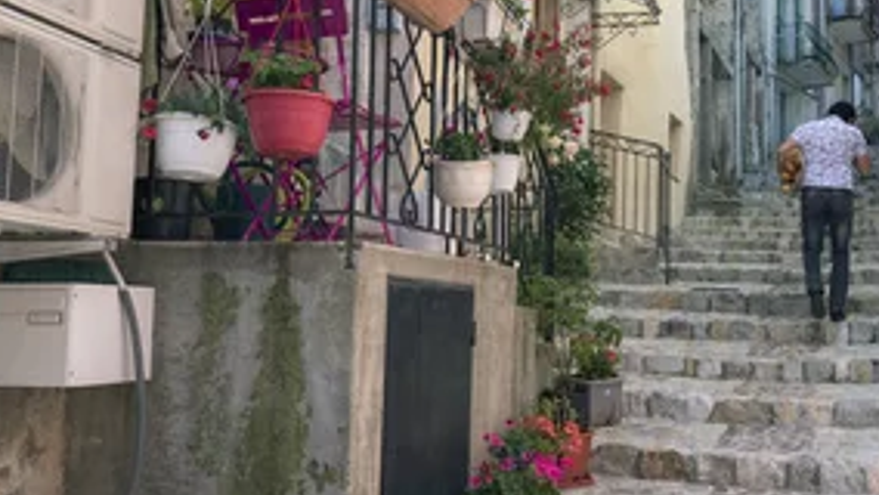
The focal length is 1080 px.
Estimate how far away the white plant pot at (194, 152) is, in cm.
340.8
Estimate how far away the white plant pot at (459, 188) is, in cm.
458.2
